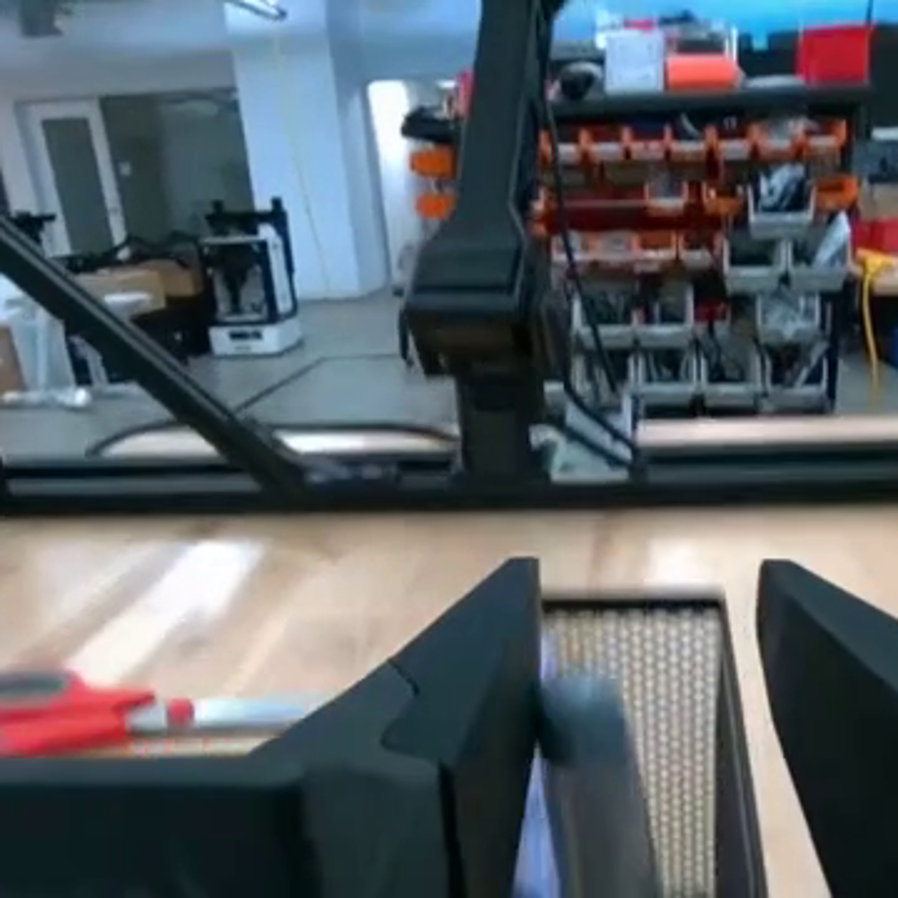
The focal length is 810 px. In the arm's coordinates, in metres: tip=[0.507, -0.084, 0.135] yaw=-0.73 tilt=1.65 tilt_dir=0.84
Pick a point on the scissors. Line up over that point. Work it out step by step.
Scissors: at (18, 712)
Spot straight below the gripper: below the picture
Offset right in the picture: about -0.225 m
Offset up in the picture: about 0.165 m
Picture right, in the arm's axes = (cos(yaw), sin(yaw)) = (cos(-0.73), sin(-0.73)) = (0.745, -0.667)
Picture up, in the arm's axes = (-sin(yaw), cos(yaw)) = (0.667, 0.745)
Move = offset right * picture right + offset up * picture up = -0.225 * (0.745, -0.667) + 0.165 * (0.667, 0.745) = (-0.058, 0.273) m
Target = tip + move = (0.507, -0.084) + (-0.058, 0.273) = (0.449, 0.189) m
Length of the move = sqrt((-0.058)^2 + 0.273^2) = 0.279 m
Lined up already (within 0.02 m)? 0.279 >= 0.02, so no
